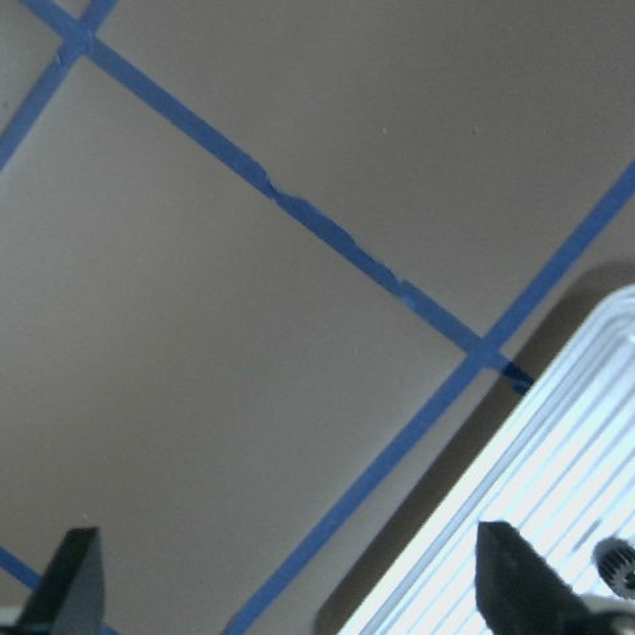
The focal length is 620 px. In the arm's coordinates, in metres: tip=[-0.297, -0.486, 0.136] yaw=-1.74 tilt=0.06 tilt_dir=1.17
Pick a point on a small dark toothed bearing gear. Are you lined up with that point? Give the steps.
Small dark toothed bearing gear: pixel (629, 576)
Going straight down, the gripper lands at: (281, 406)
Gap right in the image ≈ 0.165 m
Gap up in the image ≈ -0.082 m
Image right, in the arm's axes = (cos(yaw), sin(yaw)) = (cos(-1.74), sin(-1.74)) = (-0.168, -0.986)
Image up, in the arm's axes = (-sin(yaw), cos(yaw)) = (0.986, -0.168)
Move = gap right × image right + gap up × image up = 0.165 × (-0.168, -0.986) + (-0.082) × (0.986, -0.168) = (-0.109, -0.149) m
Goal = tip + move = (-0.297, -0.486) + (-0.109, -0.149) = (-0.406, -0.635) m
Length of the move = √((-0.109)² + (-0.149)²) = 0.185 m
Lined up (within 0.02 m)? 0.185 ≥ 0.02, so no
